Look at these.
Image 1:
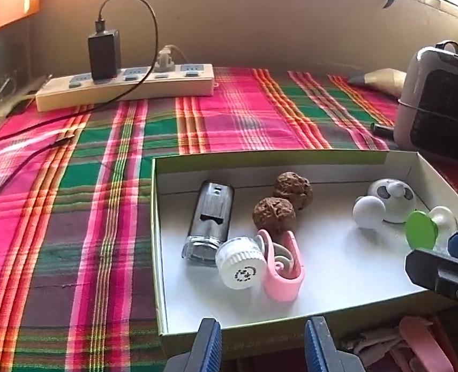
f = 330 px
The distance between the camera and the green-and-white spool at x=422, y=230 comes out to 0.211 m.
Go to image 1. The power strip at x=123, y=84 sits 0.410 m from the camera.
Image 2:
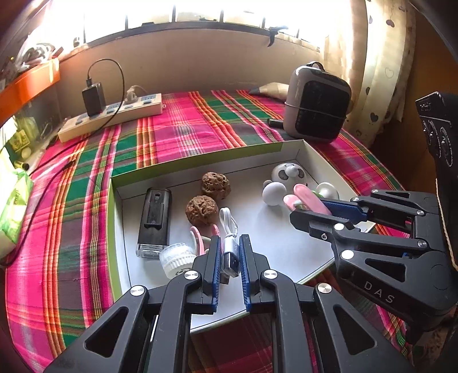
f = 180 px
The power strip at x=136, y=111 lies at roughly 0.284 m from the camera.
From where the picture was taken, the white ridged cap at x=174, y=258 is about 0.112 m away.
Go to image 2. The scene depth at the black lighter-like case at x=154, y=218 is 0.136 m.
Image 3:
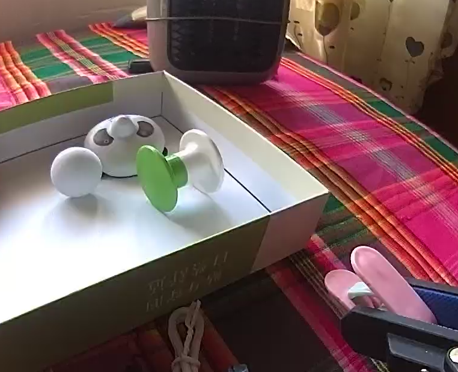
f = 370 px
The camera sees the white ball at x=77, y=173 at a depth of 0.173 m.
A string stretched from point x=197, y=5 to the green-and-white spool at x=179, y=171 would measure 0.172 m.
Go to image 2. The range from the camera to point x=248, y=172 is 0.212 m.
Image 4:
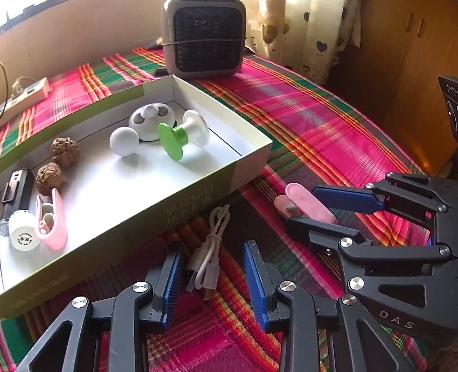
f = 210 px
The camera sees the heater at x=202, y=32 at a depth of 0.219 m.
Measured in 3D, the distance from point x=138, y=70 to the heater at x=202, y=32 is 0.151 m.
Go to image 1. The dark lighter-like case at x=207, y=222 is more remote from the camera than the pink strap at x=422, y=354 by 0.072 m.
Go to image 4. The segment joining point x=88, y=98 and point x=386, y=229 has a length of 0.396 m.
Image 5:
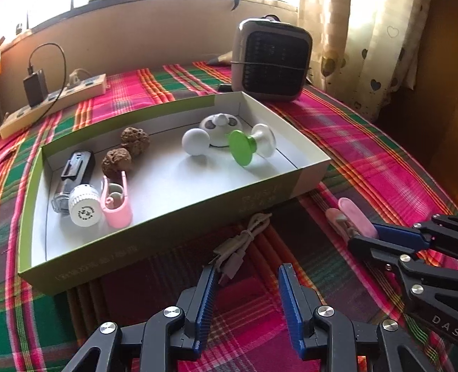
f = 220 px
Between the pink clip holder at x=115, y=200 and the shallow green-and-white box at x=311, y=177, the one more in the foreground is the pink clip holder.
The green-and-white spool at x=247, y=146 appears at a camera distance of 0.183 m.
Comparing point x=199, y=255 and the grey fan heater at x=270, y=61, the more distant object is the grey fan heater at x=270, y=61.
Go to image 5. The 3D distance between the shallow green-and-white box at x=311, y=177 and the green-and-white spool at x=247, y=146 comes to 0.059 m.
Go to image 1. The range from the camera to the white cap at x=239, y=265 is 0.176 m.
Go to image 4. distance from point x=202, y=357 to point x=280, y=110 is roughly 0.260 m
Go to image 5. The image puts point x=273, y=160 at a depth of 0.213 m.
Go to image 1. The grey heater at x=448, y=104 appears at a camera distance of 0.295 m.
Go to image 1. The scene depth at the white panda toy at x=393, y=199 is 0.245 m.
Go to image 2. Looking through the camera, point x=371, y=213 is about 0.112 m away.
